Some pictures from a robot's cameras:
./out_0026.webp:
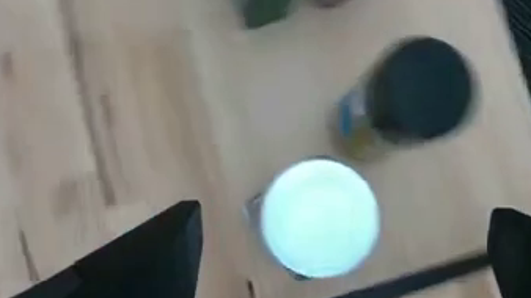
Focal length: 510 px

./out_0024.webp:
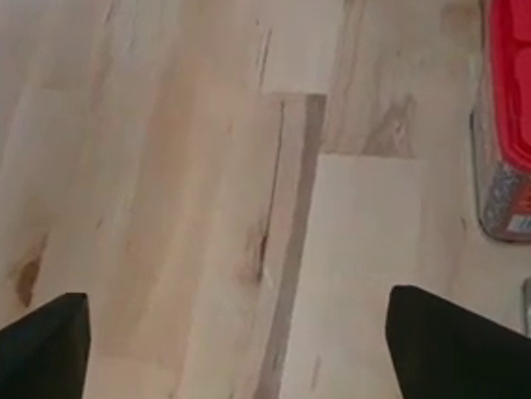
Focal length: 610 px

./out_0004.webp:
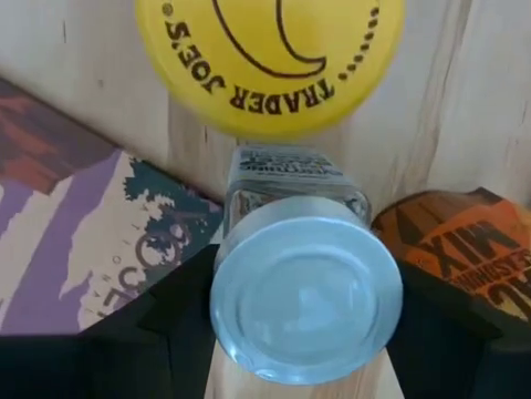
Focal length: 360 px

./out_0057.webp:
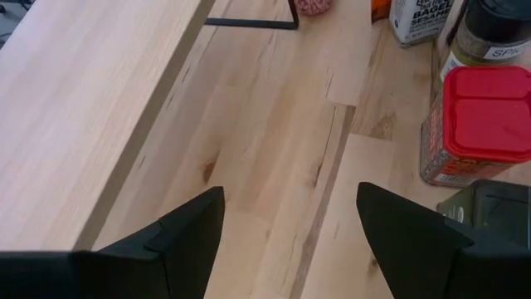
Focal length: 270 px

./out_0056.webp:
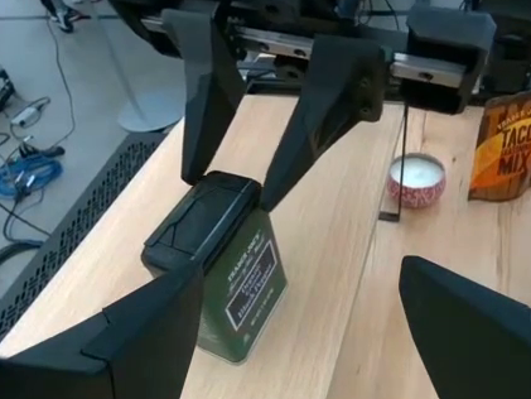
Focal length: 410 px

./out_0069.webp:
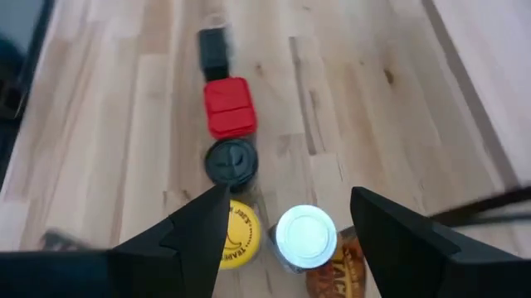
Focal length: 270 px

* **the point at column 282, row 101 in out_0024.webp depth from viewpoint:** 29.8 centimeters
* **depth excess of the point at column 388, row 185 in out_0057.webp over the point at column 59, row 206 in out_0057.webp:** 9.1 centimeters
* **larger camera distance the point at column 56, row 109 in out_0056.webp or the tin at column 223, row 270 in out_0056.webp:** the point at column 56, row 109 in out_0056.webp
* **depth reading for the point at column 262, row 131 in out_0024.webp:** 29.4 centimeters
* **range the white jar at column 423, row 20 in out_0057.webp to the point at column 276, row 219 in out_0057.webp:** 23.6 centimeters
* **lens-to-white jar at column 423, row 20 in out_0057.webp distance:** 25.2 centimeters
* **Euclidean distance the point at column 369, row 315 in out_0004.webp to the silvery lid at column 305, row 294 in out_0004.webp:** 1.6 centimeters
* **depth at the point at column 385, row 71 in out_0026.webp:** 20.5 centimeters
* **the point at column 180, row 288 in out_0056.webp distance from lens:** 8.5 centimeters
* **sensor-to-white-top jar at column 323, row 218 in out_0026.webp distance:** 19.2 centimeters
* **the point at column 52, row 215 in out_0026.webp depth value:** 43.4 centimeters
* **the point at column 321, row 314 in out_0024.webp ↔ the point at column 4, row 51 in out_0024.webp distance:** 24.6 centimeters
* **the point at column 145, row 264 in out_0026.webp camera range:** 7.7 centimeters
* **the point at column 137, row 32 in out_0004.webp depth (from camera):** 15.8 centimeters
